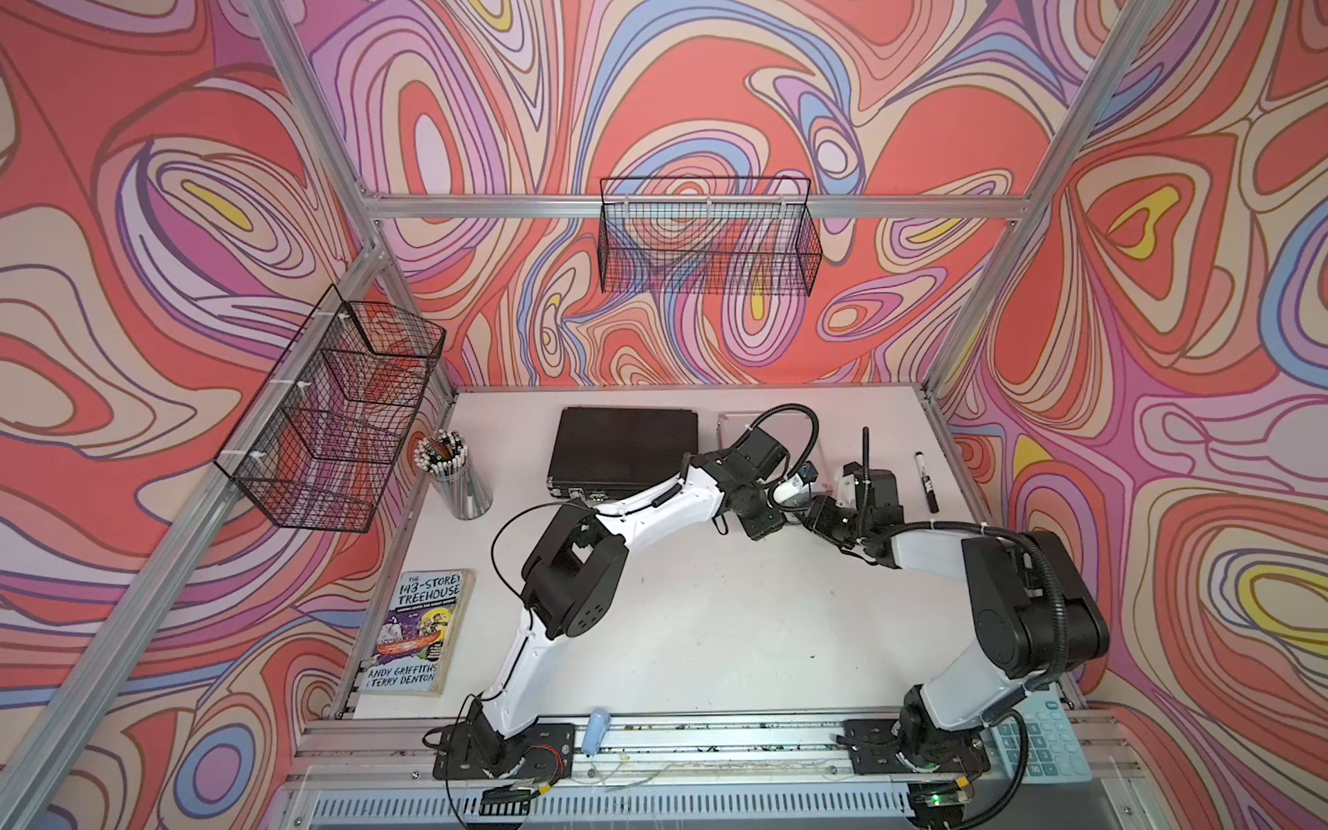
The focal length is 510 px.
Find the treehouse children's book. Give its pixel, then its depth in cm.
(424, 625), 83.9 cm
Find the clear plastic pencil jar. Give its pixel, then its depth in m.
(442, 452), 0.911 m
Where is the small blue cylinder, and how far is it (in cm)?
(597, 722), 74.1 cm
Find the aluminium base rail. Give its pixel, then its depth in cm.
(874, 761), 73.8 cm
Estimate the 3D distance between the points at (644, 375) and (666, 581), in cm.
52.5
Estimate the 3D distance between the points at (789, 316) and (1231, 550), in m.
0.77
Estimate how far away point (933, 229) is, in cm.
96.5
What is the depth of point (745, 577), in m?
0.92
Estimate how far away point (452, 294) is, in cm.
105.8
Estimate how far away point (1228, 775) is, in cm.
61.6
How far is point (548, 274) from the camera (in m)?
1.03
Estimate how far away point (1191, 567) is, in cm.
64.7
